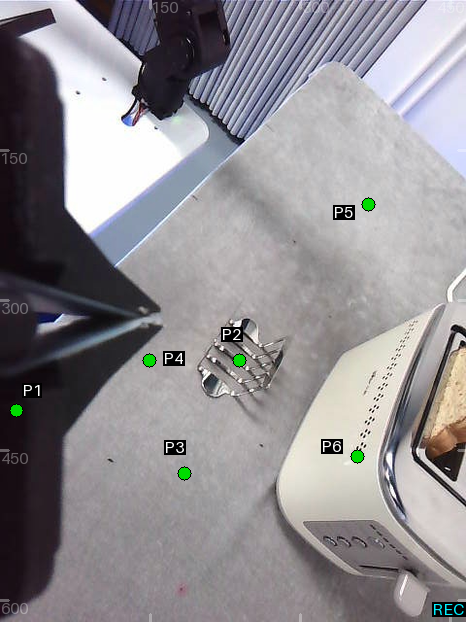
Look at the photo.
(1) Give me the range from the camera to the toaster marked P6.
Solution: approx. 36.3 cm
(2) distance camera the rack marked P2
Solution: approx. 51.8 cm
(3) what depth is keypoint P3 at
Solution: approx. 44.1 cm
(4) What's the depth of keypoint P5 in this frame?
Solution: approx. 74.8 cm
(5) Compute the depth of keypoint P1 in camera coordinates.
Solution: approx. 5.3 cm
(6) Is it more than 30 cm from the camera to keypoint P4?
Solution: yes
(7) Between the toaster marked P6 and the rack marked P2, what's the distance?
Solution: approx. 19.4 cm
